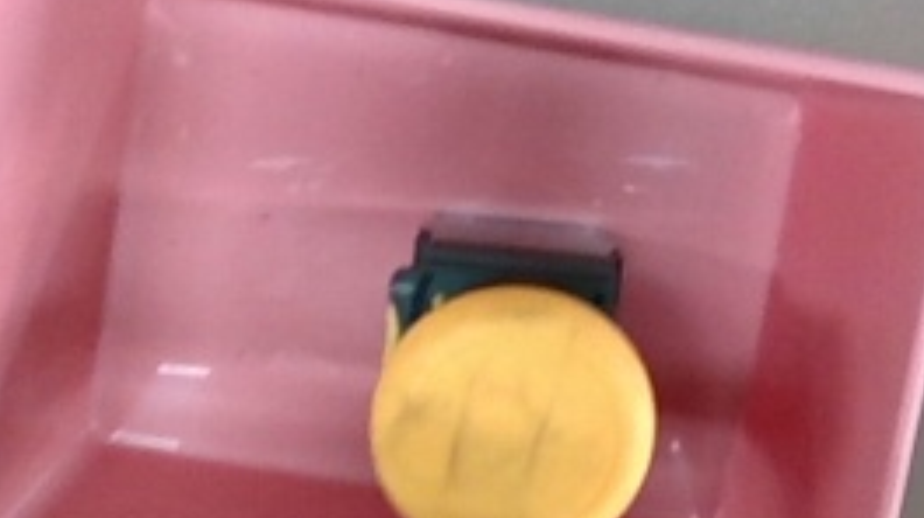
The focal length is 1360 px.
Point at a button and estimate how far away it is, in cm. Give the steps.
Pixel: (509, 428)
Edges: (380, 374), (656, 422)
Apparent span = √((656 − 380)² + (422 − 374)²) = 280 px
Real span ≈ 3.8 cm
Depth = focal length × real span / apparent span = 1360 × 3.8 / 280 = 18.5 cm
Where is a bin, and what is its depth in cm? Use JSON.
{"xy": [484, 12], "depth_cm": 19.0}
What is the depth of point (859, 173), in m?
0.232
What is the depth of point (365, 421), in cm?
26.5
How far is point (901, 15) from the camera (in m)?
0.263
